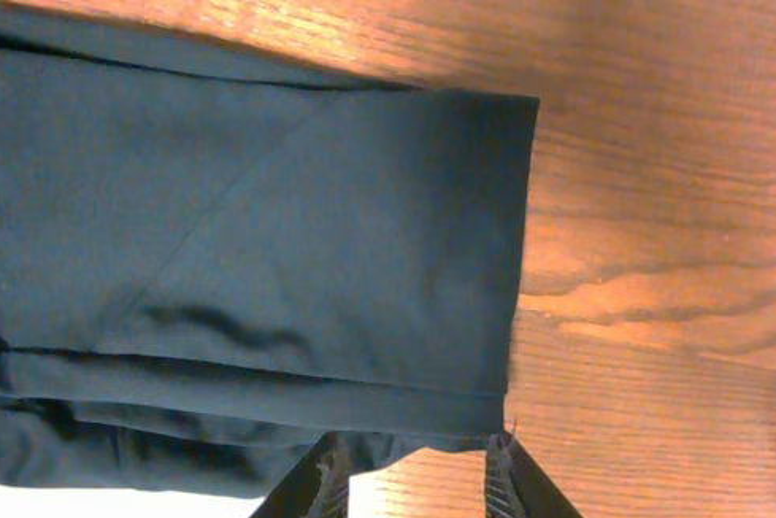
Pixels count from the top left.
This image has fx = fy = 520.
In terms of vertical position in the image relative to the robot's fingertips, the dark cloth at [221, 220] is further up.
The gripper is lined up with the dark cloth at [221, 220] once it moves 3.3 in left and 0.2 in up.
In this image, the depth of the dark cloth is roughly 8.5 in.
